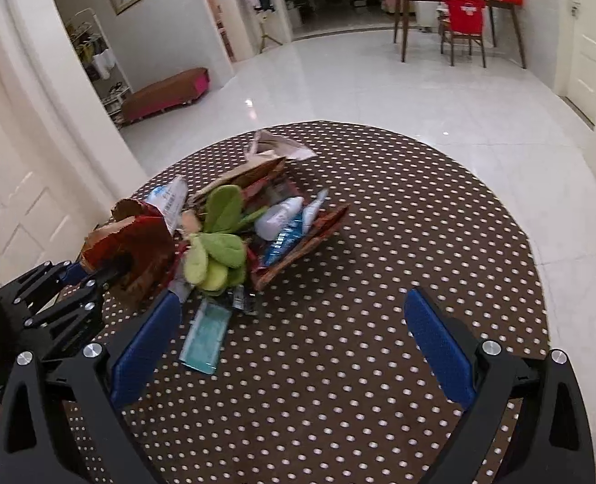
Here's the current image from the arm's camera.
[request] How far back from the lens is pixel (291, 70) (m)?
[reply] About 2.698 meters
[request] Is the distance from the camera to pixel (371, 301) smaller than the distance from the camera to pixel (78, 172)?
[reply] Yes
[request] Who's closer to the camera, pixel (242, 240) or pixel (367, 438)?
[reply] Pixel (367, 438)
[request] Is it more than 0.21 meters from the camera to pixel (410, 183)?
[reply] Yes
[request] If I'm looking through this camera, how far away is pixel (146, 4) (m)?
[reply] About 2.012 meters
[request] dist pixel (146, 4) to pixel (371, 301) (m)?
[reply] About 3.766 meters
